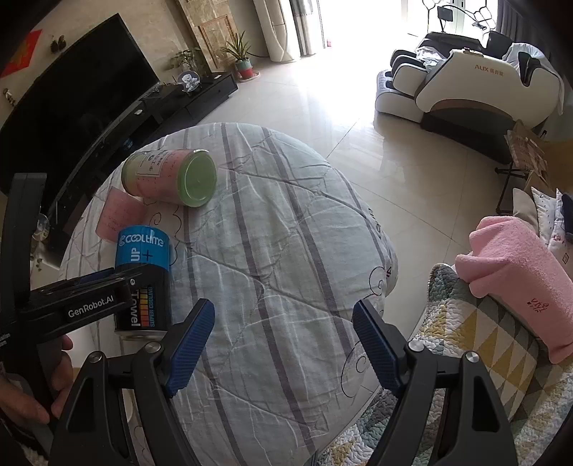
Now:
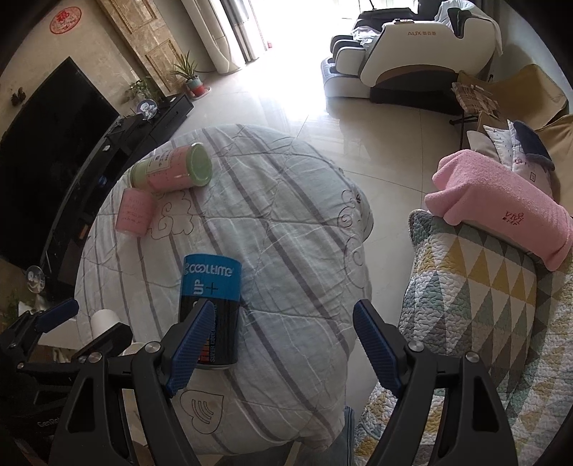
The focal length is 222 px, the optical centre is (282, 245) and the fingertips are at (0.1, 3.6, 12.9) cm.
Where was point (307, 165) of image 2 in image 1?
[337, 217]
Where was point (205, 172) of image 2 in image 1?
[203, 190]
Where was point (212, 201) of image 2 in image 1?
[204, 232]
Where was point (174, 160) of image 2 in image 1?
[166, 169]
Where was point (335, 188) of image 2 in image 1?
[364, 263]
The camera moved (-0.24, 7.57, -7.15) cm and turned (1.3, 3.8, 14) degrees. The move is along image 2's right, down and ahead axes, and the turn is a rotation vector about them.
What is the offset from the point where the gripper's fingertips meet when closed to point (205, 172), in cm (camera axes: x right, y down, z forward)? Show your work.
In image 1: (203, 190)
Lens distortion: too large to triangulate
Estimated depth ≈ 30.4 cm
Right of the camera ≈ -11.5 cm
Down from the camera ≈ -10.8 cm
From the fingertips = (right, down, depth) - fingertips = (-11.5, -10.8, 30.4) - (0.1, 3.6, 12.9) = (-11.6, -14.4, 17.5) cm
If I closed now, would that point be between the fingertips? no
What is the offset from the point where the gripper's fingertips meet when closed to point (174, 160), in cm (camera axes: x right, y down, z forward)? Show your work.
In image 1: (166, 169)
Lens distortion: too large to triangulate
Estimated depth ≈ 26.6 cm
Right of the camera ≈ -15.0 cm
Down from the camera ≈ -11.8 cm
From the fingertips = (right, down, depth) - fingertips = (-15.0, -11.8, 26.6) - (0.1, 3.6, 12.9) = (-15.1, -15.4, 13.7) cm
If I closed now, would that point be between the fingertips? no
